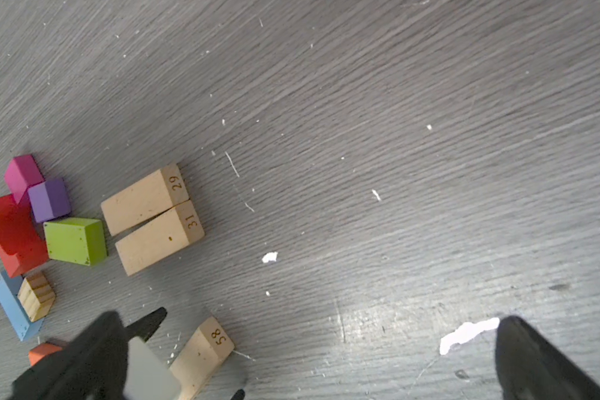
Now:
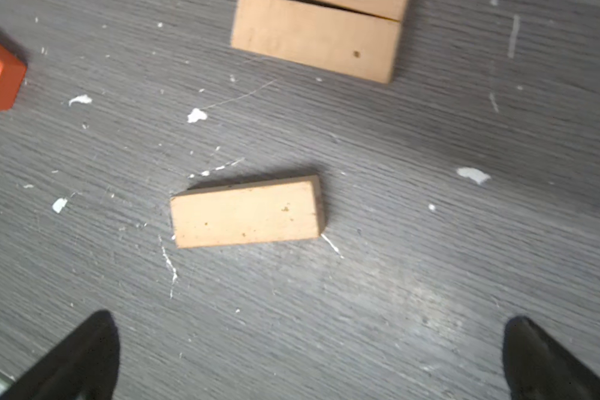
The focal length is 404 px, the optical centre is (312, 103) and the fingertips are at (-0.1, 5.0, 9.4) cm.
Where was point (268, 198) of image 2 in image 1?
[187, 353]
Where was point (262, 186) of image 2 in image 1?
[185, 347]
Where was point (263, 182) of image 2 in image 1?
[187, 343]
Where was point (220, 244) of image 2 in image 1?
[191, 399]
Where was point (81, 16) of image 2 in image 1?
[82, 304]
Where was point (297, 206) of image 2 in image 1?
[201, 348]
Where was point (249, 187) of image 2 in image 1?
[181, 352]
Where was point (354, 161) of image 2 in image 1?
[221, 293]
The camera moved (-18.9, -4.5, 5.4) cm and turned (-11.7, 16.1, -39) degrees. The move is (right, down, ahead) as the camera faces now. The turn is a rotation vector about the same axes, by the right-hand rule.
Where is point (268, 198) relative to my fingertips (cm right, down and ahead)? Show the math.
In image 1: (187, 353)
Lens distortion: small
Without the rotation = (187, 353) rotated by (11.7, -16.1, 39) degrees = (-54, 108)
Shift in x = -54 - 268 = -322 px
Pixels from centre = -54 - 312 = -366 px
Depth = (focal length * move right - pixels from centre * move ahead) / shift = (404 * (-18.9) - (-366) * 5.4) / (-322) = (-7635.6 - (-1976.4)) / (-322) = -5659.2 / (-322) = 17.6 cm
Right of the camera: about -1.9 cm
Down from the camera: about 3.9 cm
From the fingertips = (right, down, depth) - fingertips = (-1.9, 3.9, 17.6) - (-0.1, 5.0, 9.4) = (-1.8, -1.1, 8.2) cm
Would closing now pinch that exact spot? no
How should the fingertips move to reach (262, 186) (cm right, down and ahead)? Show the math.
In image 1: (185, 347)
Lens distortion: small
Without the rotation = (185, 347) rotated by (11.7, -16.1, 39) degrees = (-52, 102)
Shift in x = -52 - 262 = -314 px
Pixels from centre = -52 - 312 = -364 px
Depth = (focal length * move right - pixels from centre * move ahead) / shift = (404 * (-18.9) - (-364) * 5.4) / (-314) = (-7635.6 - (-1965.6)) / (-314) = -5670 / (-314) = 18.1 cm
Right of the camera: about -2.3 cm
Down from the camera: about 3.5 cm
From the fingertips = (right, down, depth) - fingertips = (-2.3, 3.5, 18.1) - (-0.1, 5.0, 9.4) = (-2.2, -1.5, 8.7) cm
Would closing now pinch that exact spot? no
